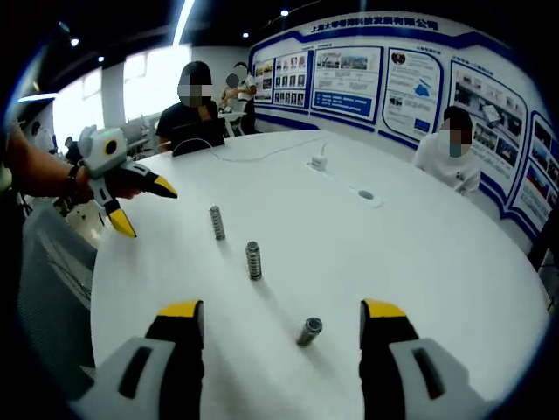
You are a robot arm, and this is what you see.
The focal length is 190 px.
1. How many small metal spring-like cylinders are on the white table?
There are three small metal spring-like cylinders on the table.
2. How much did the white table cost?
I can't tell from the photo how much the table cost.
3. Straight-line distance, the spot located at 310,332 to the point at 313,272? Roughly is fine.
114mm
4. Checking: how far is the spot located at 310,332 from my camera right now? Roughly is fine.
125mm
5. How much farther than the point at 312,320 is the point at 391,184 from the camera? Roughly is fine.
371mm
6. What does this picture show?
It shows a wide-angle view of a white table with small metal cylinders on it, yellow-tipped grippers around it, people nearby and blue-and-white display panels on the wall behind.
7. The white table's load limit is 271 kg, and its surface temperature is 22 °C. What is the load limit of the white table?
The white table's load limit is 271 kg.
